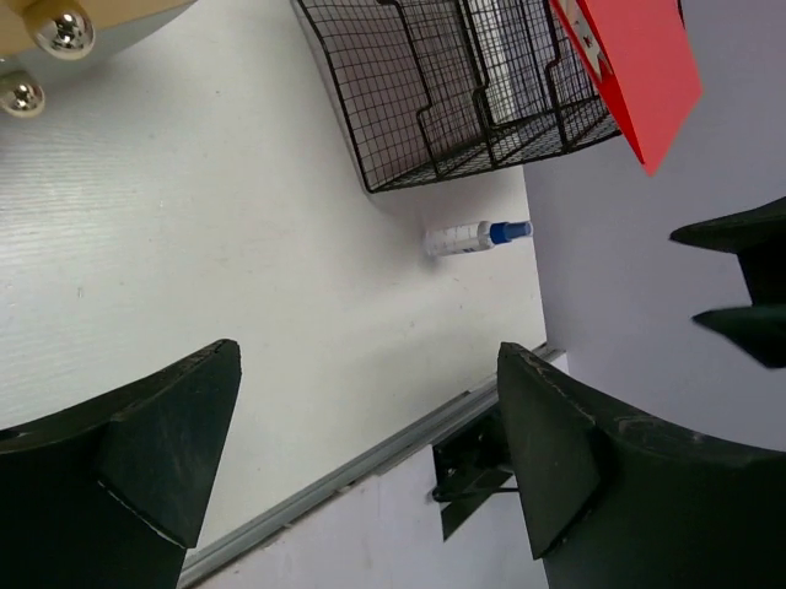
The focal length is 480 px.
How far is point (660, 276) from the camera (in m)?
0.723
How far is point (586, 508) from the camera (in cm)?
8.3
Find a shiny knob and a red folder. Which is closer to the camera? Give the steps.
Shiny knob: at (22, 98), depth ≈ 23.6 cm
Red folder: at (647, 82), depth ≈ 35.6 cm
Depths: 23.6 < 35.6
Closer to the camera: shiny knob
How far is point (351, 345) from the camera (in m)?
0.476
